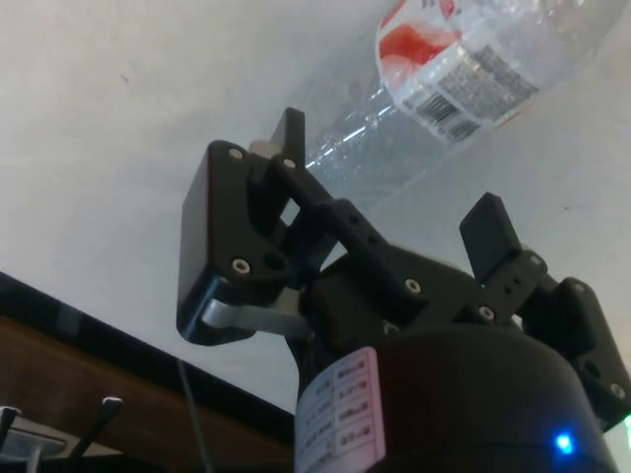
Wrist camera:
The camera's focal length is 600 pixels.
Prompt: how far is the point at (41, 97) from the point at (233, 353) in real life
Tell me briefly.
Response: The 3D distance between the point at (233, 353) and the point at (41, 97) comes to 36.9 cm.

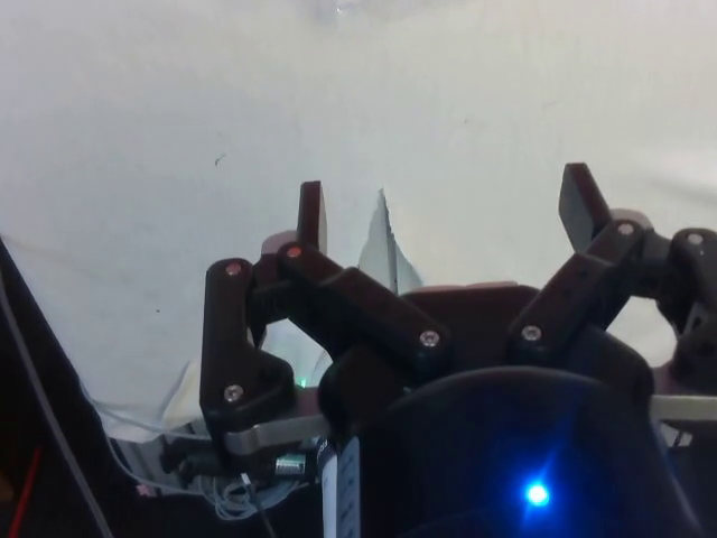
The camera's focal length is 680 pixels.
Prompt: how far is the point at (100, 102) from the point at (83, 418) in real life
Tell me briefly.
Response: The 3D distance between the point at (83, 418) and the point at (100, 102) comes to 50.5 cm.

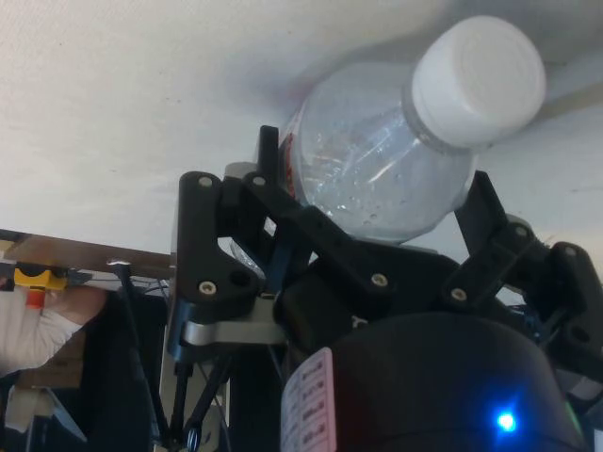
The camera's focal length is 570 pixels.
Prompt: how far is the point at (366, 65) from the point at (50, 309) in real life
Tell me briefly.
Response: The 3D distance between the point at (50, 309) and the point at (366, 65) comes to 183.9 cm.

